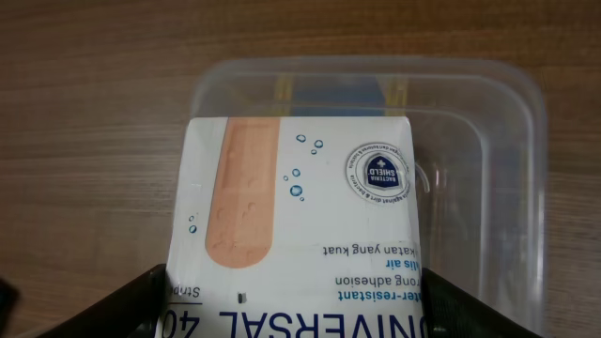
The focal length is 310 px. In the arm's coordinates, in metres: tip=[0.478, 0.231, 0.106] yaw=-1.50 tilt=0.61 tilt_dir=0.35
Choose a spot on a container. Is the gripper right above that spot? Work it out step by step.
Container: pixel (468, 101)
Where the gripper would land: (297, 279)
Error right in the picture ≈ 0.093 m
Error up in the picture ≈ 0.094 m
Picture right, in the arm's axes = (cos(yaw), sin(yaw)) = (cos(-1.50), sin(-1.50)) = (0.071, -0.997)
Picture up, in the arm's axes = (-sin(yaw), cos(yaw)) = (0.997, 0.071)
Move = error right * picture right + error up * picture up = 0.093 * (0.071, -0.997) + 0.094 * (0.997, 0.071) = (0.100, -0.086) m
Goal = tip + move = (0.478, 0.231) + (0.100, -0.086) = (0.578, 0.145) m
Length of the move = sqrt(0.100^2 + (-0.086)^2) = 0.132 m
Lined up (within 0.02 m)? 0.132 >= 0.02, so no
